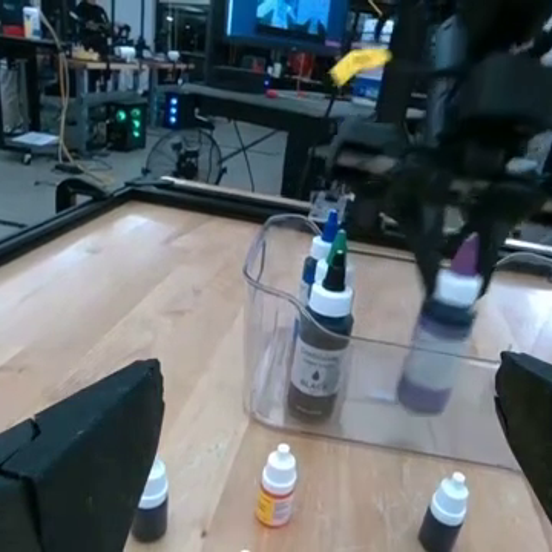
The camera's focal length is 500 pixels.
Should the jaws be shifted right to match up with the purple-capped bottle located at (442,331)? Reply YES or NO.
YES
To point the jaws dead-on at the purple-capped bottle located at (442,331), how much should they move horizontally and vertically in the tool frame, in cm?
9.0cm right; 8.0cm down
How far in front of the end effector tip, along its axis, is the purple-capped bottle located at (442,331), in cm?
18.3cm
